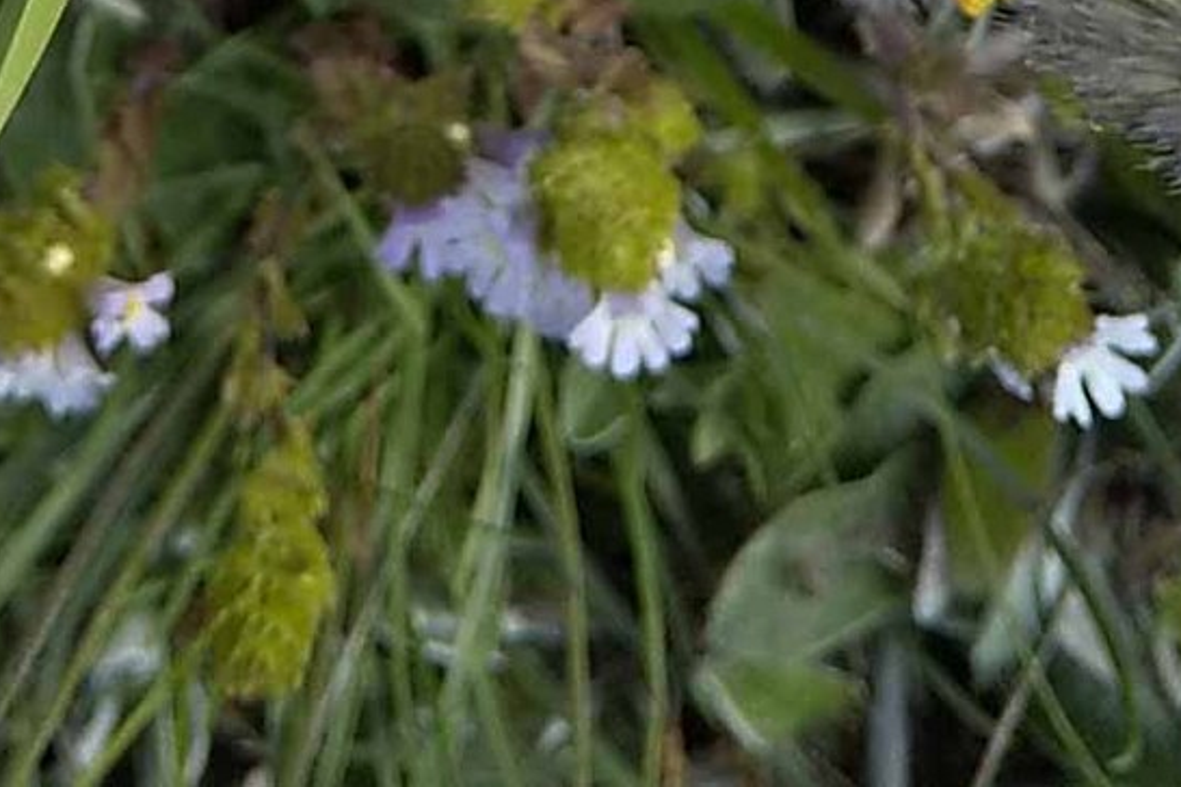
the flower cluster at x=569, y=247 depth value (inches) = 8.3
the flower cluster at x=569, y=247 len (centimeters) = 2.1
